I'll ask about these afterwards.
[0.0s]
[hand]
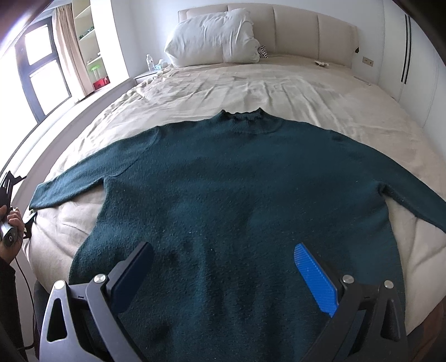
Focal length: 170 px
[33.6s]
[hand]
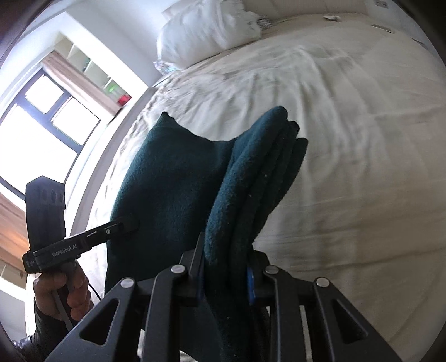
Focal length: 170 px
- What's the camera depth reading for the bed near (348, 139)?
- 8.3 in.
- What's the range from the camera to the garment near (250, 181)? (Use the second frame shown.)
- 3.8 in.
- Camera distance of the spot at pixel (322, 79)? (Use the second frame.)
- 11.7 in.
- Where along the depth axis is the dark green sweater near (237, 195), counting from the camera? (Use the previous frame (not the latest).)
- 8.7 in.
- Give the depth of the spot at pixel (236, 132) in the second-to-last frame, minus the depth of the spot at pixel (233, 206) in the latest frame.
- 8.9 in.
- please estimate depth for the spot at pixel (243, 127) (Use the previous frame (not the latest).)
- 12.7 in.
